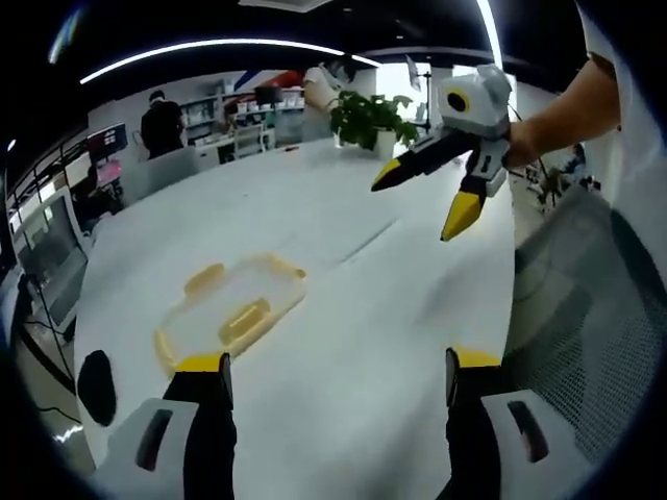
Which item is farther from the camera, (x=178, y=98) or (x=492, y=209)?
(x=178, y=98)

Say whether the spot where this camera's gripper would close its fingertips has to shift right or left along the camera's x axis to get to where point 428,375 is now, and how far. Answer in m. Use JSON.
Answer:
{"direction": "right", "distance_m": 0.082}

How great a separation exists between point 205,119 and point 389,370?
5.180 m

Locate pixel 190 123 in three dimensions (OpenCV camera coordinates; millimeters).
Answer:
(-3064, -2622, 3214)

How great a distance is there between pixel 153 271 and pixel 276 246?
0.240 meters

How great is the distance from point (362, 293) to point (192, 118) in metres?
5.079

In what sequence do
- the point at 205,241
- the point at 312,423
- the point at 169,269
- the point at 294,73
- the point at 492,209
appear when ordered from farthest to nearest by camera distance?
1. the point at 294,73
2. the point at 492,209
3. the point at 205,241
4. the point at 169,269
5. the point at 312,423

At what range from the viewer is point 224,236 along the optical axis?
367 mm

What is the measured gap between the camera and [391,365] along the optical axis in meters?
0.175

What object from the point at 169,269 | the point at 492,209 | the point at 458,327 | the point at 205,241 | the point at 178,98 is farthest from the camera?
the point at 178,98

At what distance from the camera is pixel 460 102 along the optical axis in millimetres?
167

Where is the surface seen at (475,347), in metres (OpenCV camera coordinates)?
(0.138, 0.098, 0.177)

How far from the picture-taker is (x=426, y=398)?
144mm

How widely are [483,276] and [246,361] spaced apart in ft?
1.008

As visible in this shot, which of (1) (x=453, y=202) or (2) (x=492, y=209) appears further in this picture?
(2) (x=492, y=209)

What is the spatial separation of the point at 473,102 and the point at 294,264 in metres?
0.296

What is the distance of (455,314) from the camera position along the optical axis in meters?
0.215

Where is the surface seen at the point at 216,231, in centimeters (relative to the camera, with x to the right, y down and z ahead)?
(-24.0, -3.7, 38.4)

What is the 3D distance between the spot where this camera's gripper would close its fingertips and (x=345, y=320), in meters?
0.098

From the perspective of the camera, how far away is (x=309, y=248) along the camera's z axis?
12.87 inches

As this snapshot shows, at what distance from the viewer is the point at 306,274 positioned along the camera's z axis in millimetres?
280

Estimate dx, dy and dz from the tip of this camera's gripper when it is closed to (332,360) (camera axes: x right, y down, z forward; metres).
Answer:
(-0.003, 0.049, 0.058)

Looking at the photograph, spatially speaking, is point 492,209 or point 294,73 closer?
point 492,209

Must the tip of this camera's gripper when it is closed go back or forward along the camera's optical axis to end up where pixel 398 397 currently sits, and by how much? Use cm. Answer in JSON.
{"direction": "forward", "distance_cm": 2.4}

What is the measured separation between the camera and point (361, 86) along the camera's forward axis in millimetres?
4530

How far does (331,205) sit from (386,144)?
481mm

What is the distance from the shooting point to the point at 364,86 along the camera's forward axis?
4.495m
